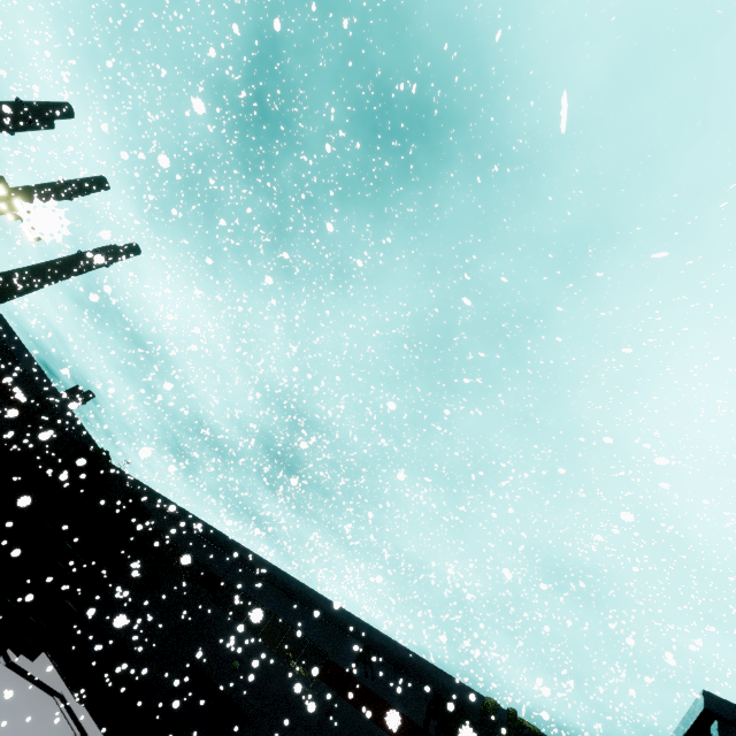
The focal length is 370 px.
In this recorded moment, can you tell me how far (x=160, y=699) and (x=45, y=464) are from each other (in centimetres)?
1475

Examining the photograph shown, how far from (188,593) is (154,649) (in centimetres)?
331

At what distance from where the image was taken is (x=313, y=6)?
591 cm

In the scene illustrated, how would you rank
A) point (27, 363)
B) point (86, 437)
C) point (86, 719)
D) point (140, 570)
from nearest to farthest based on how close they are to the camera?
point (86, 719)
point (140, 570)
point (27, 363)
point (86, 437)

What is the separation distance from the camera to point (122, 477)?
3634 centimetres

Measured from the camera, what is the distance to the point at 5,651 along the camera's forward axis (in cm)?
1706

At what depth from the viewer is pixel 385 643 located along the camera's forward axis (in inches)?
798

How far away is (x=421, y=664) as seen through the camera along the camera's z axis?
62.9 feet

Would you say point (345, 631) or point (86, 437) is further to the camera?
point (86, 437)

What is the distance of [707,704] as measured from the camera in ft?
52.2

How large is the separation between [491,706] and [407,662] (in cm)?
427

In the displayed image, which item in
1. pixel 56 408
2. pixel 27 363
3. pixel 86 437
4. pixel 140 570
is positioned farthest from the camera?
pixel 86 437

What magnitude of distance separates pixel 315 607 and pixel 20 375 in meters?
31.9

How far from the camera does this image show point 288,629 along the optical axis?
2206 cm

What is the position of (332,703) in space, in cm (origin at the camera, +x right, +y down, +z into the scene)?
(-177, 1688, 1853)

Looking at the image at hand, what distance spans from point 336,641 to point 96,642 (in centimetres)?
1601

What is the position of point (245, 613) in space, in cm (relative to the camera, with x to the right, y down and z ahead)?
(-776, 1556, 2333)

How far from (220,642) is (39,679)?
8.23 metres

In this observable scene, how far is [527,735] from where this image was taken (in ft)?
53.4

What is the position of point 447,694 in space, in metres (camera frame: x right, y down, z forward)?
(3.90, 15.92, 17.97)

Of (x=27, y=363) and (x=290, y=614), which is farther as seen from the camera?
(x=27, y=363)

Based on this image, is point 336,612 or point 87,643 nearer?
point 336,612

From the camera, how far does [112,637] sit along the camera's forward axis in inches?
933
